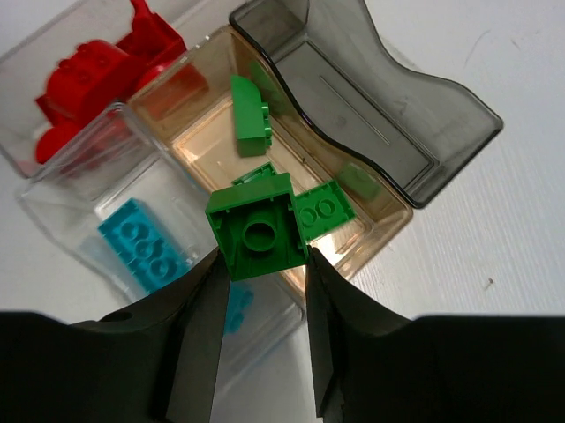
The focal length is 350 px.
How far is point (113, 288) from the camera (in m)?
0.245
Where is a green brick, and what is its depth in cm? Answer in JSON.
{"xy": [253, 131], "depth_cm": 22.9}
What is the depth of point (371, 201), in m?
0.228
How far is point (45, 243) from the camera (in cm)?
25.1
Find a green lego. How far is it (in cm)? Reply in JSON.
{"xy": [252, 218], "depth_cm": 13.1}
